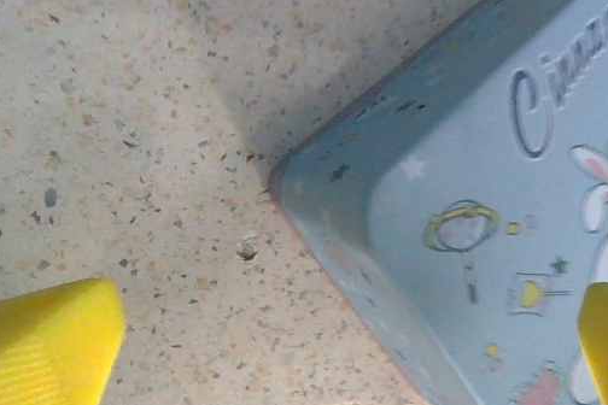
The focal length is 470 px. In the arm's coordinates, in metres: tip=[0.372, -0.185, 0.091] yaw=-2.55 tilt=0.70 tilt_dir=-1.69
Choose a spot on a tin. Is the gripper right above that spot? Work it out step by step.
Tin: pixel (463, 206)
Spot straight below the gripper: (239, 238)
Gap right in the picture ≈ 0.033 m
Gap up in the picture ≈ 0.017 m
Picture right, in the arm's axes = (cos(yaw), sin(yaw)) = (cos(-2.55), sin(-2.55)) = (-0.830, -0.558)
Picture up, in the arm's axes = (-sin(yaw), cos(yaw)) = (0.558, -0.830)
Move = gap right · picture right + gap up · picture up = 0.033 · (-0.830, -0.558) + 0.017 · (0.558, -0.830) = (-0.018, -0.033) m
New position = tip + move = (0.372, -0.185) + (-0.018, -0.033) = (0.354, -0.218) m
Distance to move = √((-0.018)² + (-0.033)²) = 0.038 m
Lined up (within 0.02 m)? 0.038 ≥ 0.02, so no
